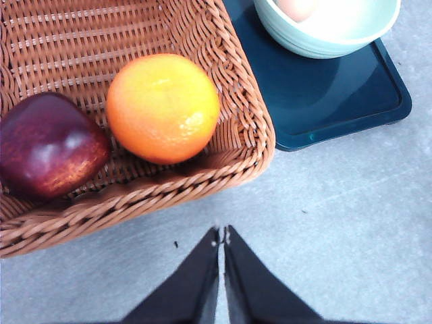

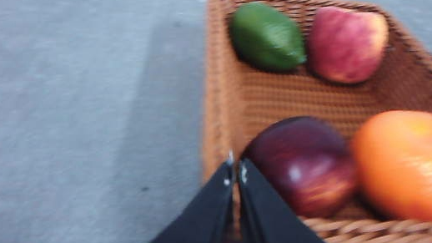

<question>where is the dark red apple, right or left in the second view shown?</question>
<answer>right</answer>
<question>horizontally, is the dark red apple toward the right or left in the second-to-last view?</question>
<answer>left</answer>
